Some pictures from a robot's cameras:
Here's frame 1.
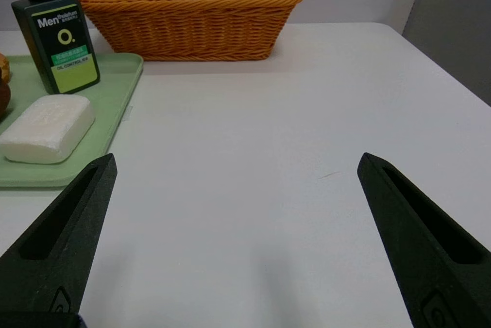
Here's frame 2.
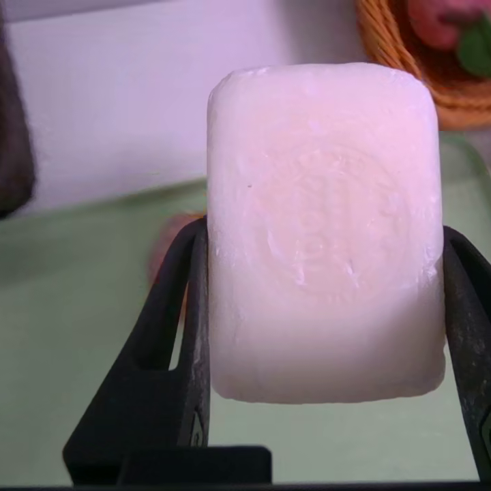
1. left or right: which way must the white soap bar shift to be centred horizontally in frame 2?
left
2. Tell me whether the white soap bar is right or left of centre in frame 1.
left
